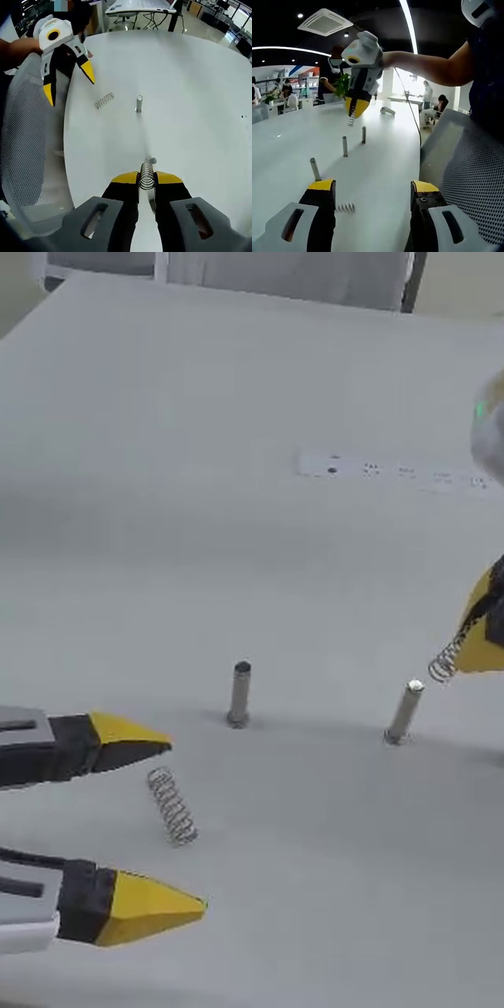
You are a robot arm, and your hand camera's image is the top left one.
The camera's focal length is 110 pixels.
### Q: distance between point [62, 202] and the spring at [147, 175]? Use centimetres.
25.3

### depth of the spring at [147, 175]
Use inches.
4.4

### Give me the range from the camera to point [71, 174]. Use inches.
9.0

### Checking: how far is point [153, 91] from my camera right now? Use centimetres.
27.6

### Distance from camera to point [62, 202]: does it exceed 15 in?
No.

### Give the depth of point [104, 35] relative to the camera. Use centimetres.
38.5

